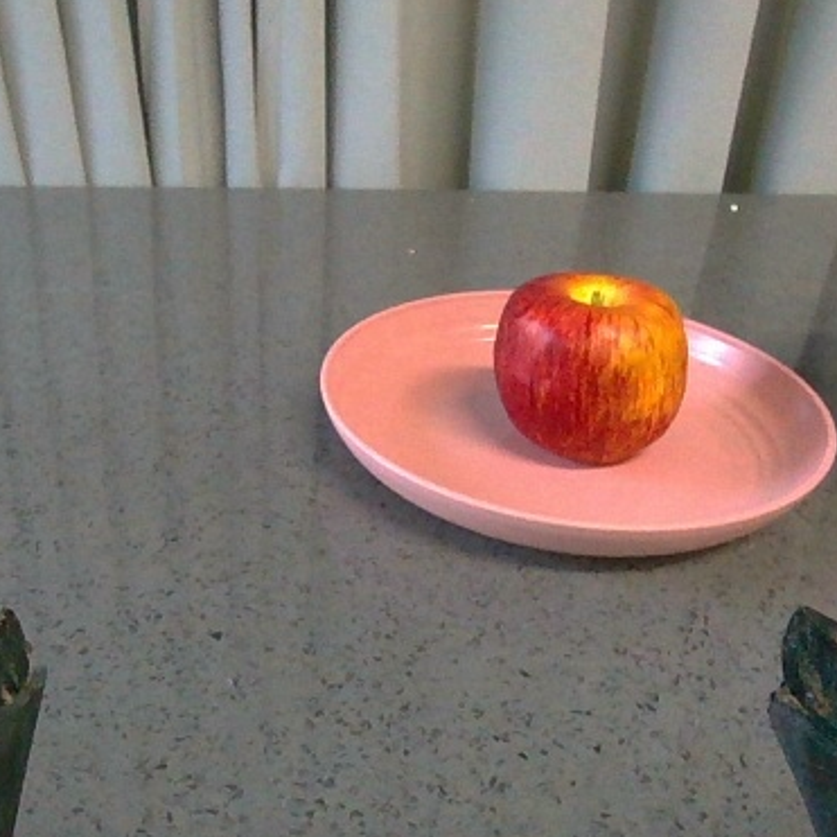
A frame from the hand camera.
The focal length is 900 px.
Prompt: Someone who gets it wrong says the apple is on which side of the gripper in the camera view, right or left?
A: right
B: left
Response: B: left

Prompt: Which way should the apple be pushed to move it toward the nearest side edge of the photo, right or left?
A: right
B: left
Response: A: right

